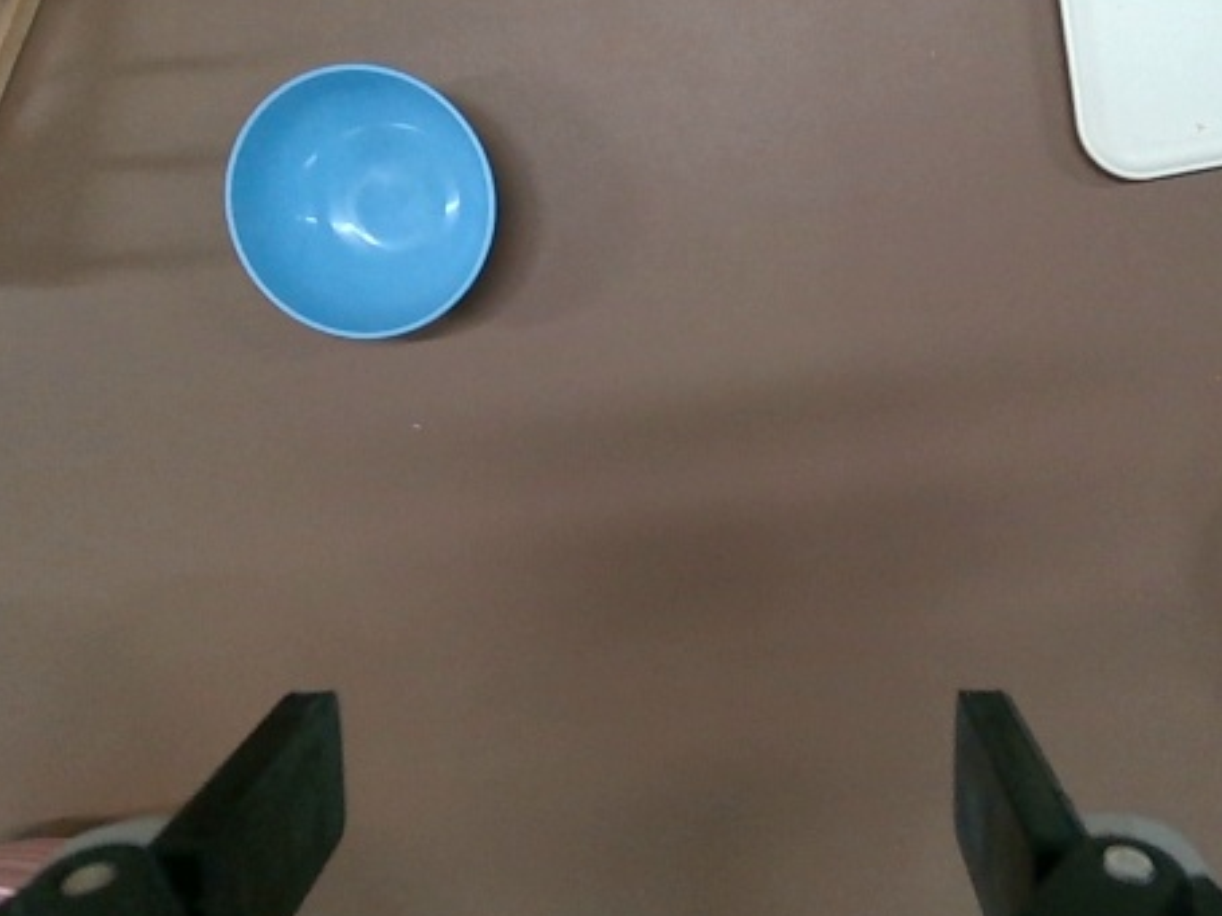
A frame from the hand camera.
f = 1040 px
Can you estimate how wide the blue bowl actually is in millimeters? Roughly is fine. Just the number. 130
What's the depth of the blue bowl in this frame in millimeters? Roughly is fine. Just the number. 549
